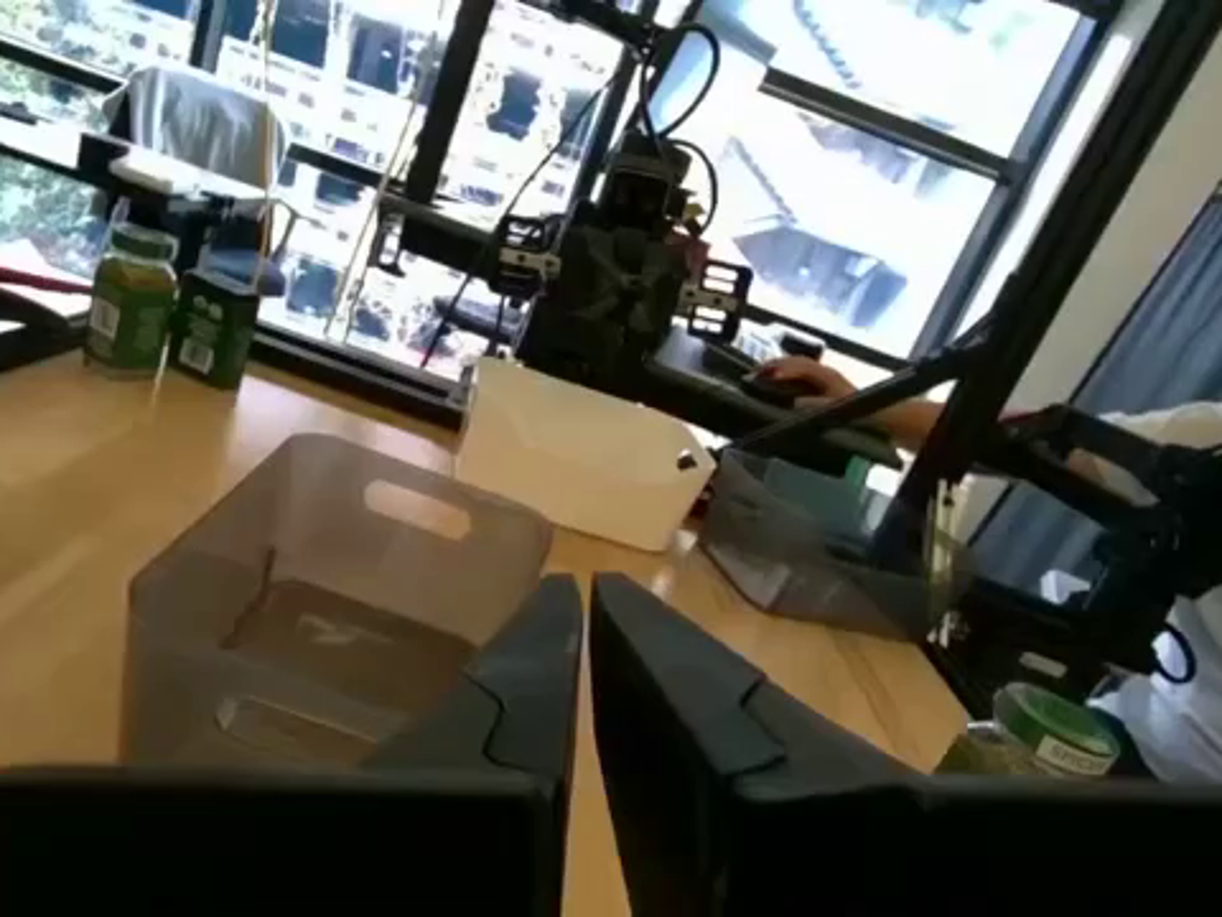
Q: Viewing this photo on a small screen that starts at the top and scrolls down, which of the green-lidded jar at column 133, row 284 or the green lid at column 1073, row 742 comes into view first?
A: the green-lidded jar
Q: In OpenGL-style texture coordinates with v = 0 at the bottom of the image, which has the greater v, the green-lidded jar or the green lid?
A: the green-lidded jar
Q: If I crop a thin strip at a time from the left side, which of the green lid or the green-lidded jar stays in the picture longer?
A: the green lid
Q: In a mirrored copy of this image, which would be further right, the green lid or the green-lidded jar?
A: the green-lidded jar
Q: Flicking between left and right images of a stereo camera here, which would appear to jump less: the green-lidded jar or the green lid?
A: the green-lidded jar
